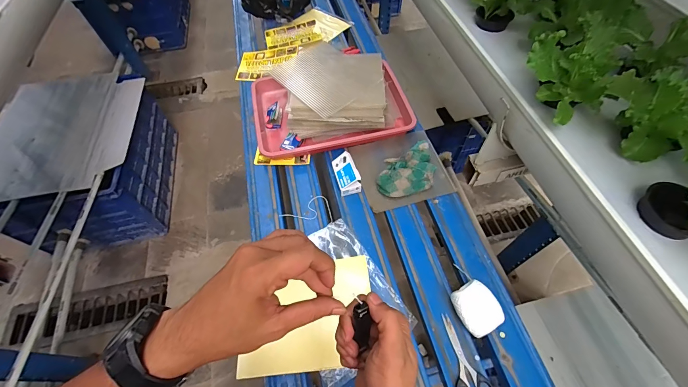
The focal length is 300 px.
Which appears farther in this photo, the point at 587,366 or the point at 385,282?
the point at 587,366

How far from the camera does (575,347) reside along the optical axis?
2.869ft

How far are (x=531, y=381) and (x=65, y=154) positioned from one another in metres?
1.819

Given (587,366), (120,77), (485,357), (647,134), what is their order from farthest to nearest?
1. (120,77)
2. (587,366)
3. (485,357)
4. (647,134)

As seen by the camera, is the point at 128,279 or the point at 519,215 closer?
the point at 128,279

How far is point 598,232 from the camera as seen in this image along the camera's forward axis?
17.99 inches

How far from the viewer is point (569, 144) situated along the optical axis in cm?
48.0

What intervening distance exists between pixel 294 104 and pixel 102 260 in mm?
1434

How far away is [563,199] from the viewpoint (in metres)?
0.513

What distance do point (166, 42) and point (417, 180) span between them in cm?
250.2

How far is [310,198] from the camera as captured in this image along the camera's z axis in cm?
72.7

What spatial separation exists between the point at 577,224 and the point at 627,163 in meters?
0.114

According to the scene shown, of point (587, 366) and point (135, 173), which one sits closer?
point (587, 366)

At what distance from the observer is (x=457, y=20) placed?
0.685m

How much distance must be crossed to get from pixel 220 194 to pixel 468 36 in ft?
4.915

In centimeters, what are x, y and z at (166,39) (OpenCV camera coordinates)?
(-136.0, -118.1, 231.0)

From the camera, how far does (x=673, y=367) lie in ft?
1.299

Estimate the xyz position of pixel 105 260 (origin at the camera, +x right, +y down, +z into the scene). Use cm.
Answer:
(-120.5, 33.8, 152.7)

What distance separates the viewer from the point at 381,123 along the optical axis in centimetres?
77.4

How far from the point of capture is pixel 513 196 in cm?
169.4

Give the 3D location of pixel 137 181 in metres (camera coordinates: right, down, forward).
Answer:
(-0.960, -0.055, 1.408)

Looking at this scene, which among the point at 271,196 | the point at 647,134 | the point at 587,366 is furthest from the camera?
the point at 587,366

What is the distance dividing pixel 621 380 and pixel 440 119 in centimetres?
103.6
